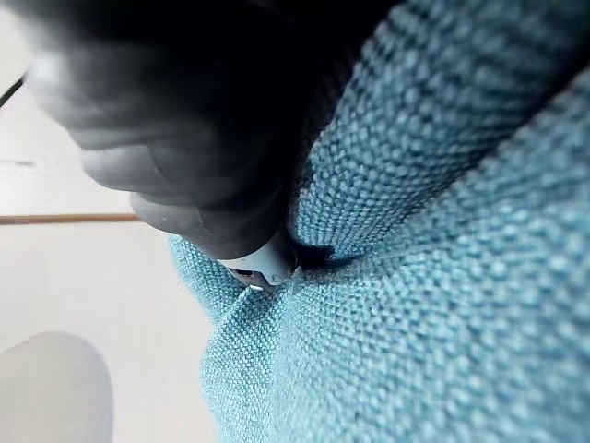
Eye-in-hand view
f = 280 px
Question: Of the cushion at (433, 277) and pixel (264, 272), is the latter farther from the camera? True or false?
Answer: true

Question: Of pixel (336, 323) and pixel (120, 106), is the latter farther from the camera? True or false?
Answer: false

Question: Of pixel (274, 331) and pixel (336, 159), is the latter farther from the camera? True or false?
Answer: false

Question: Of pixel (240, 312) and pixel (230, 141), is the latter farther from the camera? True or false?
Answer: false

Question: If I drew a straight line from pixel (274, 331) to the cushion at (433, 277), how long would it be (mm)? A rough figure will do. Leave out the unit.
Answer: 76

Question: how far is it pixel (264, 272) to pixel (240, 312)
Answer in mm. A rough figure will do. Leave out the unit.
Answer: 33

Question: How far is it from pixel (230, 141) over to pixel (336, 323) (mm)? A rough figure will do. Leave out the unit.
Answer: 43

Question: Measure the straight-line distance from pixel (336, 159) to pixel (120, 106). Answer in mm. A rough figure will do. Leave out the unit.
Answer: 31

